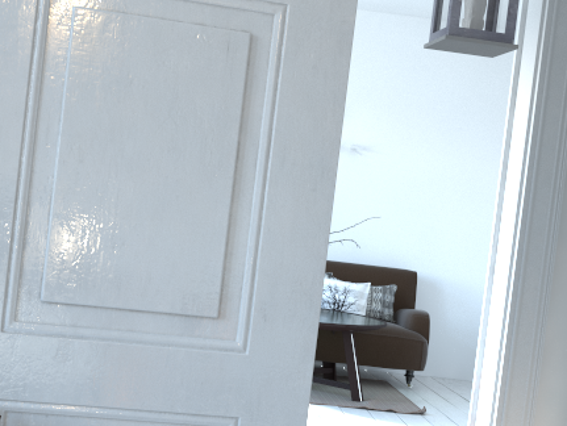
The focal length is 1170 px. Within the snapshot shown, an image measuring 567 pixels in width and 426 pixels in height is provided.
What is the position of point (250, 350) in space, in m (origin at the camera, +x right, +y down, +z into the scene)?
(-0.06, 0.24, 2.02)

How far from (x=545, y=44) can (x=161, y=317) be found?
11.9ft

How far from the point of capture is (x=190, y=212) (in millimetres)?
1982

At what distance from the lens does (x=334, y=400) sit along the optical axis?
7.42 metres

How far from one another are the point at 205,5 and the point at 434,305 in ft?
24.6

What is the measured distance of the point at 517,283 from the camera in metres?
5.22

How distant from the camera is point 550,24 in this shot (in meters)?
5.23

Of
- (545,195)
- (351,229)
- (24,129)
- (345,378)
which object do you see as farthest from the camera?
(351,229)

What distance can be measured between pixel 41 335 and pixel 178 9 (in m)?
0.59

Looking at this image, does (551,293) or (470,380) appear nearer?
(551,293)

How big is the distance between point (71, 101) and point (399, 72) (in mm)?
7487

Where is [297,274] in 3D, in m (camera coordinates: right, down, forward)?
(0.02, 0.11, 2.03)

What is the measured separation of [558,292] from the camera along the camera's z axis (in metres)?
5.30

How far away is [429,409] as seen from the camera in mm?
7546

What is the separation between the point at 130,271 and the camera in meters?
1.96

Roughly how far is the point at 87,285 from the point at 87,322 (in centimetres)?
6

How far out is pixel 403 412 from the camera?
728cm

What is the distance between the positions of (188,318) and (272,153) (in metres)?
0.32

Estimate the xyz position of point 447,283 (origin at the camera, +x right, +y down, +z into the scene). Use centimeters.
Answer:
(130, 56, 931)

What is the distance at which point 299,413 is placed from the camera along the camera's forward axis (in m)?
2.04

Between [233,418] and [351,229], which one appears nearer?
[233,418]

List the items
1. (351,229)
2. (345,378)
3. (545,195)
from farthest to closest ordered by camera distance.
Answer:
(351,229) > (345,378) > (545,195)

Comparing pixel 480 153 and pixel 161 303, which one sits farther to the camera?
pixel 480 153
